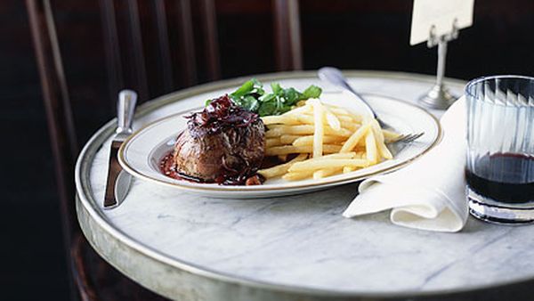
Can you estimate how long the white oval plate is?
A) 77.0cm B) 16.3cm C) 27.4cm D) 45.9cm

C

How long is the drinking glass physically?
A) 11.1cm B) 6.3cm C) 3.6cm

A

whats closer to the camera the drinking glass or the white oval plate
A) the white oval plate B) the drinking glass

B

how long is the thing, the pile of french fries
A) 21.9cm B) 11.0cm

B

